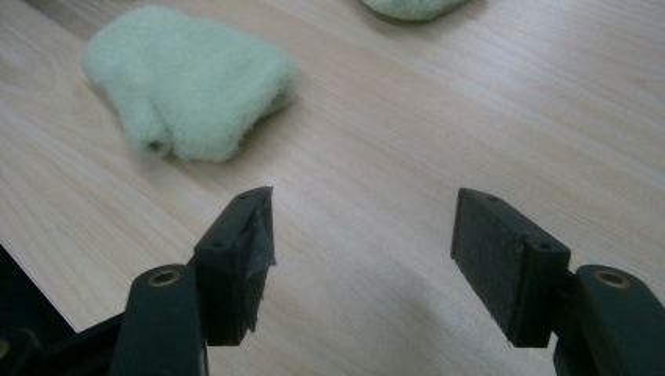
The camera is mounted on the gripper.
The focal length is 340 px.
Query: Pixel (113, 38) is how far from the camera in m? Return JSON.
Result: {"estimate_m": 0.183}
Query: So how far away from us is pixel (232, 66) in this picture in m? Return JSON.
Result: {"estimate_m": 0.164}
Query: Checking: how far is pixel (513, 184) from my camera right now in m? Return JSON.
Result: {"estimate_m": 0.151}
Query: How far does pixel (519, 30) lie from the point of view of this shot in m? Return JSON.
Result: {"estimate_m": 0.199}
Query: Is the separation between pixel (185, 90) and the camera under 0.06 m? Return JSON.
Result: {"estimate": false}
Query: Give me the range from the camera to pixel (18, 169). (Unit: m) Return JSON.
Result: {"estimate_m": 0.166}
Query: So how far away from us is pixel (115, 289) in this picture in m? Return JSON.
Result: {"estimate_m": 0.136}
